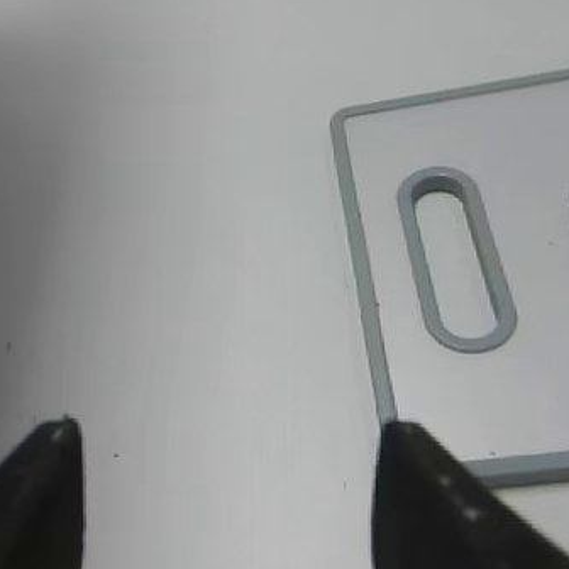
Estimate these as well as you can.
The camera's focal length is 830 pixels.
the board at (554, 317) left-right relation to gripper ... right
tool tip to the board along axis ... 0.231m
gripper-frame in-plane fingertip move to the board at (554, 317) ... 0.145m right, 0.077m down
